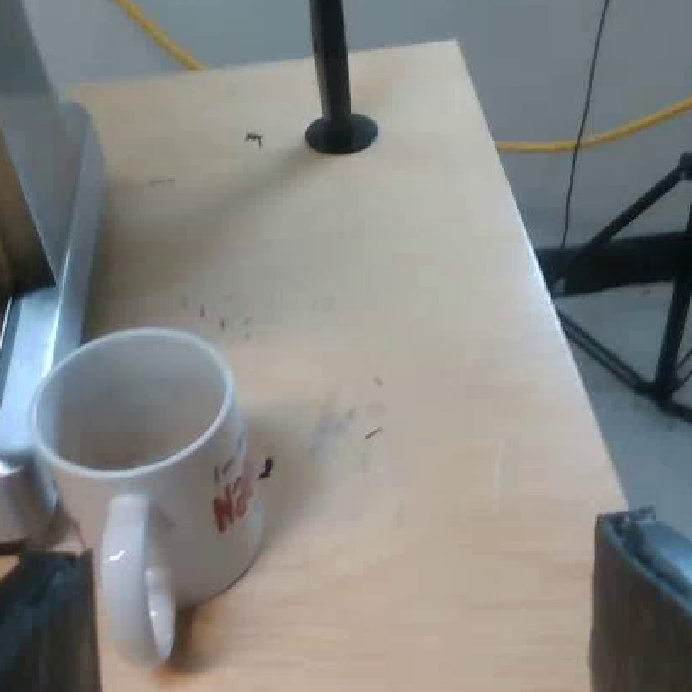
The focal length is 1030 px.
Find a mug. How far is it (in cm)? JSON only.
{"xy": [139, 435], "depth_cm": 47.8}
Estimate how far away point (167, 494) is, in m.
0.401
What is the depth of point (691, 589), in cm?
9.4
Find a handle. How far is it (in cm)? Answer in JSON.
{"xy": [139, 599], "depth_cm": 38.1}
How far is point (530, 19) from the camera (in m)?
1.284
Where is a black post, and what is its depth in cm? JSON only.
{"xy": [340, 133], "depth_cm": 71.0}
